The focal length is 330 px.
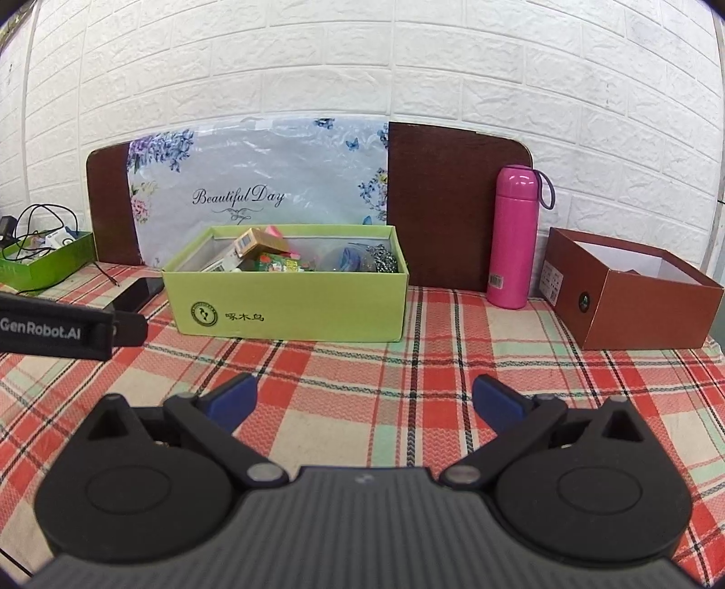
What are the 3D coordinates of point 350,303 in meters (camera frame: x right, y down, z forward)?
(-0.014, 0.010, 0.354)

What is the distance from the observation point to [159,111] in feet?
1.53

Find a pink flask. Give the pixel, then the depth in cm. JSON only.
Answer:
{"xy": [514, 238], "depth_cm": 41.4}

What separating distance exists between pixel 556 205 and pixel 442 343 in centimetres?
30.3

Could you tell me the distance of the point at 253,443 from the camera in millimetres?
249

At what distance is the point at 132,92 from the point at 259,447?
0.66 metres

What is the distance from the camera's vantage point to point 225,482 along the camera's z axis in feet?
0.17

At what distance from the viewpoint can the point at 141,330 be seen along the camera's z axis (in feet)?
0.52

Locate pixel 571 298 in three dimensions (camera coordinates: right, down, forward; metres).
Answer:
(0.280, 0.007, 0.391)

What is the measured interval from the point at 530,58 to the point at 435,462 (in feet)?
1.76

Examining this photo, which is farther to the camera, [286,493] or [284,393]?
[284,393]

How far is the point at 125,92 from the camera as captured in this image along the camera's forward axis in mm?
450

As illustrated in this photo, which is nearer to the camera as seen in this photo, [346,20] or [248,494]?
[248,494]

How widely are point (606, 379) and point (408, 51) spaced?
0.51 meters

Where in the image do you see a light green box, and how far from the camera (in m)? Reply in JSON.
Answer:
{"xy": [290, 308], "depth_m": 0.357}

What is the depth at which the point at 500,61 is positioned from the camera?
0.38 metres

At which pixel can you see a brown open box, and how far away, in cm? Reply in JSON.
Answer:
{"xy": [630, 290], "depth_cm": 30.7}

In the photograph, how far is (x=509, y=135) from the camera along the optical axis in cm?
42.8

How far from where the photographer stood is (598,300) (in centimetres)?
32.4

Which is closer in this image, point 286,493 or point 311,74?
point 286,493
